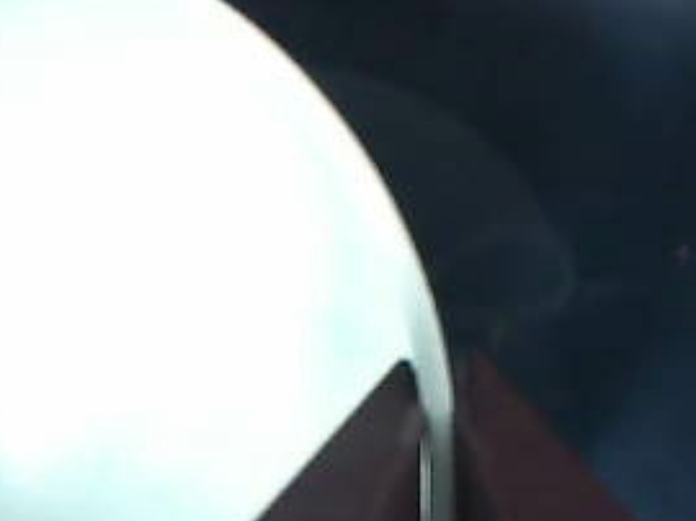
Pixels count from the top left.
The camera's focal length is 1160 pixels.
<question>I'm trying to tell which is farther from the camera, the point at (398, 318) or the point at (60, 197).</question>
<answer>My answer is the point at (60, 197).</answer>
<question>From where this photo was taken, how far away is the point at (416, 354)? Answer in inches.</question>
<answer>The depth is 4.3 inches.</answer>
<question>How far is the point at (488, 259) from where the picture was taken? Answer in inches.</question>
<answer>Approximately 6.6 inches.</answer>
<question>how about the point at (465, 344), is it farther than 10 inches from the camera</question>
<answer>no</answer>
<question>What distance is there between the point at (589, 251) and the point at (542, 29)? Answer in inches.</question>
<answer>About 1.3 inches apart.</answer>
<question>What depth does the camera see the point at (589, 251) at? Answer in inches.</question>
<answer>Depth: 6.4 inches.</answer>
